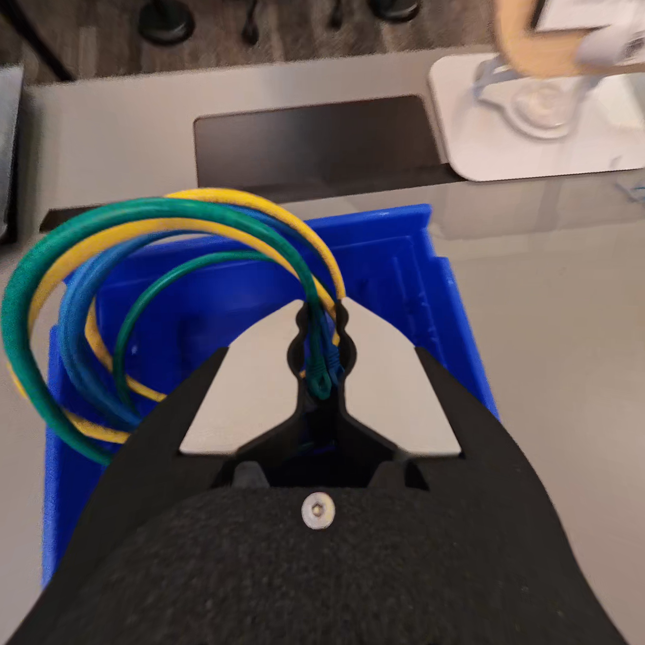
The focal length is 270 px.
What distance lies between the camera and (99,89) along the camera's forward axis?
0.297 meters

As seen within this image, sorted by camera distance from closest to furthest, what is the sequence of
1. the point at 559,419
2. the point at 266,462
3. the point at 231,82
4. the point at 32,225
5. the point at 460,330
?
the point at 266,462, the point at 460,330, the point at 559,419, the point at 32,225, the point at 231,82

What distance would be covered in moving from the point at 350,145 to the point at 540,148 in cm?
20.2

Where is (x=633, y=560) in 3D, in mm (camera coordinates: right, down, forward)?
(241, 185, 210)

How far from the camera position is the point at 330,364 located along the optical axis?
154mm

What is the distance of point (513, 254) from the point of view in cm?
26.6

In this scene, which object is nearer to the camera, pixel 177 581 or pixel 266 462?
pixel 177 581

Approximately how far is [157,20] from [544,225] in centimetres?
180.3

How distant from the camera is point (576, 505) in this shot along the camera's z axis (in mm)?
218

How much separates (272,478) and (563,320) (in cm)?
29.3

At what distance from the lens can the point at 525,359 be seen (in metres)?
0.243

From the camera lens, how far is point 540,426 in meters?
0.231

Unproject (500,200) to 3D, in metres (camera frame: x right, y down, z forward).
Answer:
(0.183, -0.126, 0.278)

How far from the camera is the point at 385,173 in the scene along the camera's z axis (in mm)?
282

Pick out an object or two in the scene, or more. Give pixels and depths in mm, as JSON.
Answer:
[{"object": "blue bin", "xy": [401, 265], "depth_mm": 194}, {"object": "dark inset panel", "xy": [314, 146], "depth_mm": 287}]

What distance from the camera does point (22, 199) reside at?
26.6 centimetres

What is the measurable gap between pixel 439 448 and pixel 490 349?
0.723 ft

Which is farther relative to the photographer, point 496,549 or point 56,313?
point 56,313
